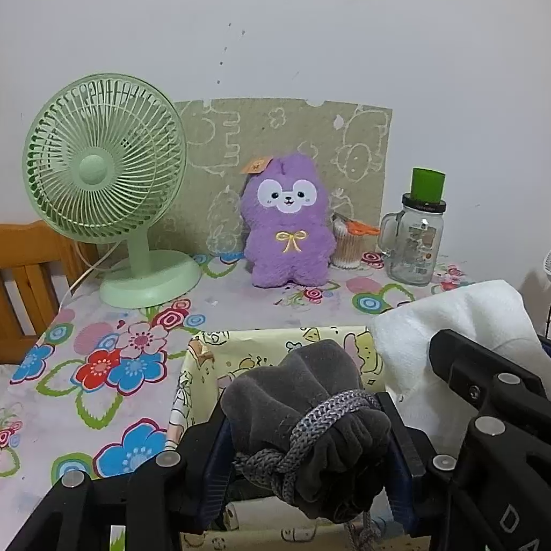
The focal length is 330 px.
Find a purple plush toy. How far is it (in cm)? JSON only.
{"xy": [283, 202], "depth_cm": 47.2}
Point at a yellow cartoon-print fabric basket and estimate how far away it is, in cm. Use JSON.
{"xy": [218, 357], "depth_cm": 24.2}
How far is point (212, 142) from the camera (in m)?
0.493
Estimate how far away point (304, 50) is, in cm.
42.2
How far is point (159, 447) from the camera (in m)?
0.253
